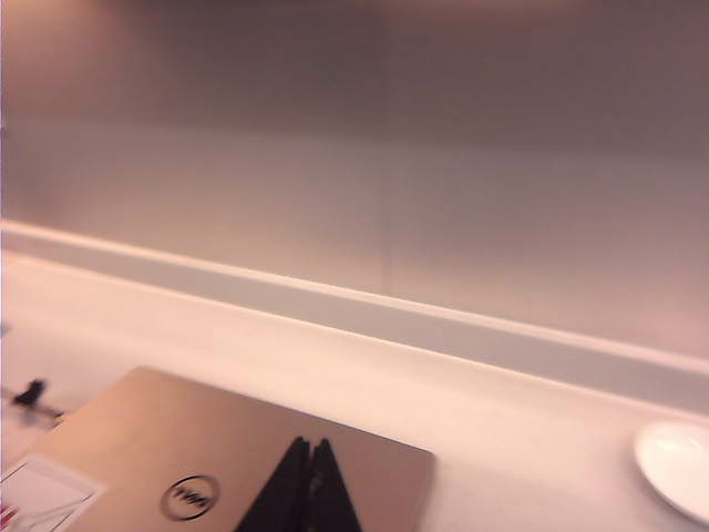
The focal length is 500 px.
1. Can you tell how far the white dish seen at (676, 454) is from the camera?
428 millimeters
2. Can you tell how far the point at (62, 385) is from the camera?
536 millimeters
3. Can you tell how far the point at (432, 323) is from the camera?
561 millimeters
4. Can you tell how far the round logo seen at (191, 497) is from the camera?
382 millimeters
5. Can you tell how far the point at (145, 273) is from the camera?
721 millimeters
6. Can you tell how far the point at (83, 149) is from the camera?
685 millimeters
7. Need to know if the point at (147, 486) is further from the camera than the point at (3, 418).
no
